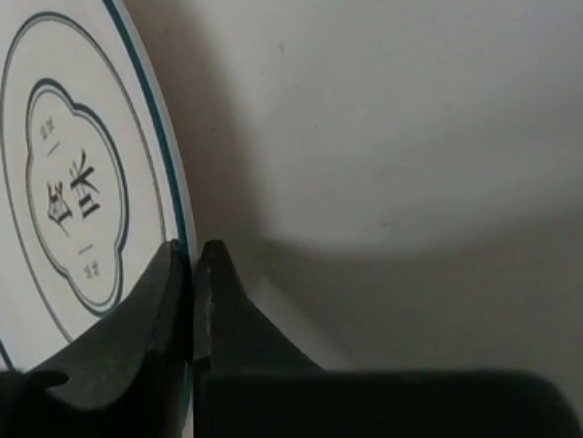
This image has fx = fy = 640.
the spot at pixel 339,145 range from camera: 119 millimeters
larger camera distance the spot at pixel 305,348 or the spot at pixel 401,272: the spot at pixel 305,348
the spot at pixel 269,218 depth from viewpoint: 139 millimeters
